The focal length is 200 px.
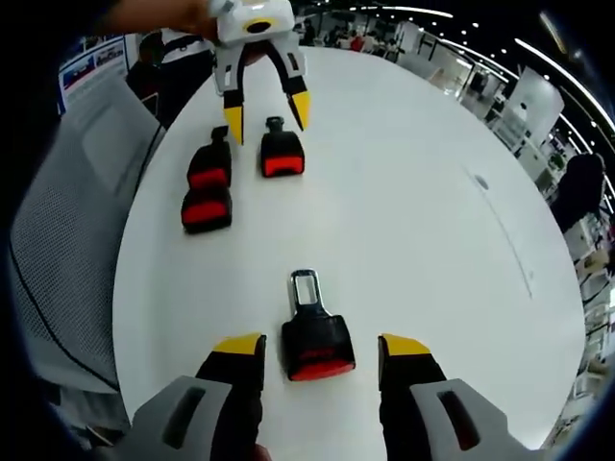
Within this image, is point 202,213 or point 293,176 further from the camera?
point 293,176

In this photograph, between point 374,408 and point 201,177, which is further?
point 201,177

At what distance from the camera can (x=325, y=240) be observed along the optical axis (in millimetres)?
206

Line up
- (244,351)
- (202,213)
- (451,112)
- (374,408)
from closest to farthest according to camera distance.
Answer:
(244,351)
(374,408)
(202,213)
(451,112)

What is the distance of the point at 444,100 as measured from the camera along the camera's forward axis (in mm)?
629

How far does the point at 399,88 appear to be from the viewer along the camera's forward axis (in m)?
0.548

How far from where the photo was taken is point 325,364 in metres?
0.124

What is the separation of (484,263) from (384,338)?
0.242 meters

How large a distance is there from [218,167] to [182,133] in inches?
7.90

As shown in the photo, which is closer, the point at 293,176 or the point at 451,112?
the point at 293,176

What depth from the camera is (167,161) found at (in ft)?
0.807

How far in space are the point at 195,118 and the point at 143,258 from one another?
1.018ft

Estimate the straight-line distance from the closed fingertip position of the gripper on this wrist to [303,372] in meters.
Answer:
0.036

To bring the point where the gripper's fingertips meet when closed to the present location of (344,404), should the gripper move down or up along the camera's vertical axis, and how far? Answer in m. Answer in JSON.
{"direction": "down", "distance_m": 0.080}

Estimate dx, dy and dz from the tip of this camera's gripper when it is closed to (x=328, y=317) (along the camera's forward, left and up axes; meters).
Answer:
(0.018, -0.007, 0.003)

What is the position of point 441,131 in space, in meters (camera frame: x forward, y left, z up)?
(0.400, -0.331, 0.278)

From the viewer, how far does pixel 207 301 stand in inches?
6.39

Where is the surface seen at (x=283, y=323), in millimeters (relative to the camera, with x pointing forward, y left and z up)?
(162, 25, -72)

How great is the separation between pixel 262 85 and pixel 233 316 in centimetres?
53.8

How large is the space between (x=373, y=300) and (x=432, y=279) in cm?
7.8

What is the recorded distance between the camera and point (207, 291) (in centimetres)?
16.7

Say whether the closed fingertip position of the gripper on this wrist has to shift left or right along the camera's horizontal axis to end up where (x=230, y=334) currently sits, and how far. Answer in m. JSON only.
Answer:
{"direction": "left", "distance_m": 0.076}

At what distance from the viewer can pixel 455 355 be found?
153 mm

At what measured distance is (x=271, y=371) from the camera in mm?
140

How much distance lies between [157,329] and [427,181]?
0.398 m

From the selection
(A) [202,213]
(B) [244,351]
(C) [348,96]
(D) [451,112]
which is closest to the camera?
(B) [244,351]

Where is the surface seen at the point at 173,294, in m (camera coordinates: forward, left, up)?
(0.159, 0.136, -0.054)
